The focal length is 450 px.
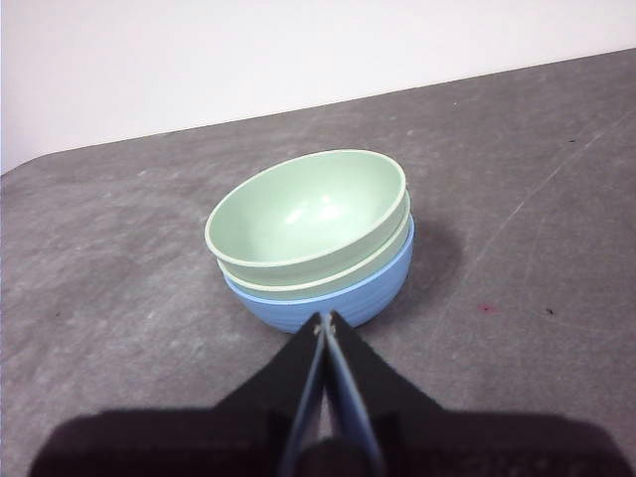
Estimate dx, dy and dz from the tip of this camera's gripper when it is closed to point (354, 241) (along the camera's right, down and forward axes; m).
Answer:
(0.015, -0.027, 0.124)

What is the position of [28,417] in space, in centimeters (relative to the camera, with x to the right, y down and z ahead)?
(-20.8, 12.6, 31.2)

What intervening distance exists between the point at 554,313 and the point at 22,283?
51.5 cm

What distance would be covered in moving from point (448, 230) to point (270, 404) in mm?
321

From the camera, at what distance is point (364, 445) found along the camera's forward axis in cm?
7.9

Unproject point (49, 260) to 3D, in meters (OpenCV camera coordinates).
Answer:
(-0.321, 0.028, 0.523)

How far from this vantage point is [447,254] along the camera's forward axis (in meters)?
0.352

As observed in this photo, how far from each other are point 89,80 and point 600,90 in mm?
842

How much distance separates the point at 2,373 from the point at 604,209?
0.496 m

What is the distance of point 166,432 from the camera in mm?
54

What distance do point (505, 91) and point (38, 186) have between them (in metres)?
0.785

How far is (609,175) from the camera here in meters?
0.384

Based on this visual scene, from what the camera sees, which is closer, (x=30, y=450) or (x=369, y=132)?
(x=30, y=450)

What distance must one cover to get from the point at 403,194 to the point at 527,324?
0.110 meters

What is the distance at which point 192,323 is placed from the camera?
0.359 meters

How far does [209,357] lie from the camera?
32.1cm

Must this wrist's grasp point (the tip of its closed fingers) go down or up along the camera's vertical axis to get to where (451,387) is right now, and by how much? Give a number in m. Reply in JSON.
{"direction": "down", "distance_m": 0.055}

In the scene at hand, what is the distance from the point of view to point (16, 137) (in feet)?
3.155

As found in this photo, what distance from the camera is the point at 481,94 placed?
2.066 feet

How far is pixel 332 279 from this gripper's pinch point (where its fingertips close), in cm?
12.9

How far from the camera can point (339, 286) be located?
258 millimetres

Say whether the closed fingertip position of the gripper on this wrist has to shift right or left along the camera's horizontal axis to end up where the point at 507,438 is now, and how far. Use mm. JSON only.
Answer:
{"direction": "right", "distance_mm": 21}

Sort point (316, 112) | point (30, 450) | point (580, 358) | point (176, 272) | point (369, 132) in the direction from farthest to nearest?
point (316, 112) > point (369, 132) > point (176, 272) > point (30, 450) > point (580, 358)

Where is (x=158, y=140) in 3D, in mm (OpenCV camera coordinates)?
(-318, -183, 854)

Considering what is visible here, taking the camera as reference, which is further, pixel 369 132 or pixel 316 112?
pixel 316 112

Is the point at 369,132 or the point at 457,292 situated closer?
the point at 457,292

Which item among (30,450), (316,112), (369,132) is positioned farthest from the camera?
(316,112)
